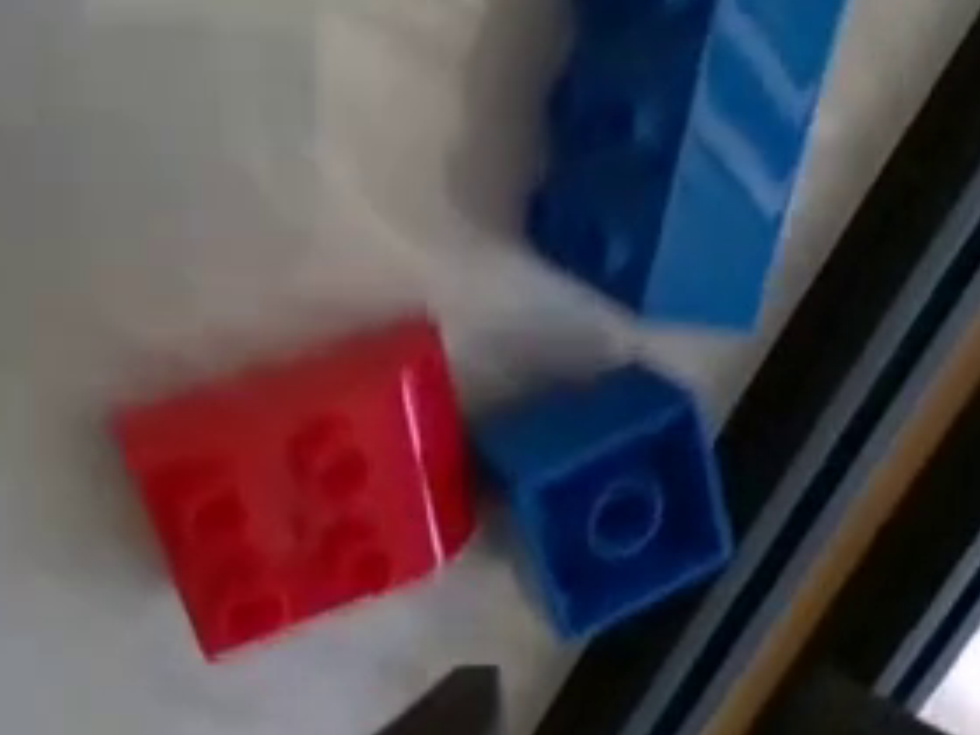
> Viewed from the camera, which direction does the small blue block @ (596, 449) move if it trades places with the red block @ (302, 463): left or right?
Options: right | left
left
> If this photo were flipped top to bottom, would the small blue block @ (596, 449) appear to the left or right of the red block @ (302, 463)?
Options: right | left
right
